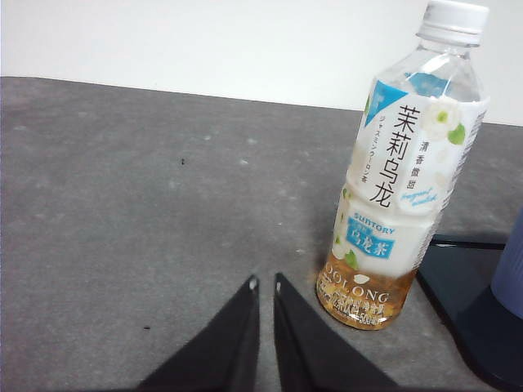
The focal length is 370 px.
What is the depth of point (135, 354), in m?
0.23
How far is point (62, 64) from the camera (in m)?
0.65
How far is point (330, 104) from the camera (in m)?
0.74
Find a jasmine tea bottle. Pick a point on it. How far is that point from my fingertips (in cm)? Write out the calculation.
Where the fingertips would meet: at (270, 285), depth ≈ 12.3 cm
Jasmine tea bottle: at (395, 175), depth ≈ 20.0 cm
Forward = object depth - fingertip depth = 20.0 - 12.3 = 7.7 cm
Right of the fingertips ≈ 6.8 cm
Down from the fingertips ≈ -4.1 cm
Total distance = √(forward² + right² + down²) = √(7.7² + 6.8² + (-4.1)²) = 11.1 cm
